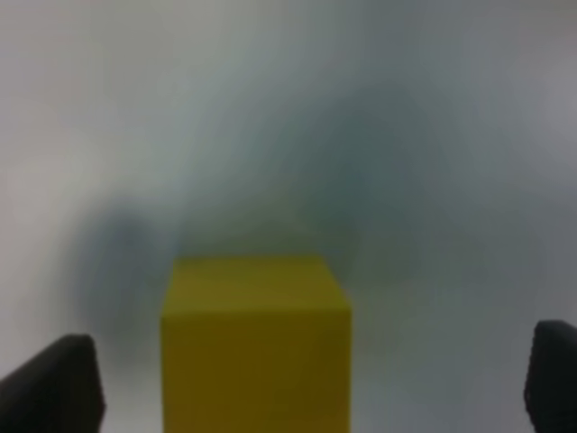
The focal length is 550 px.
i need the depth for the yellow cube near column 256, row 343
11.0 cm

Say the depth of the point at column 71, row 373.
10.5 cm

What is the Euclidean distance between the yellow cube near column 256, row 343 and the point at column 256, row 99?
6.4 cm

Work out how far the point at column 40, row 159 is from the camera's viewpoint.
13.6 cm

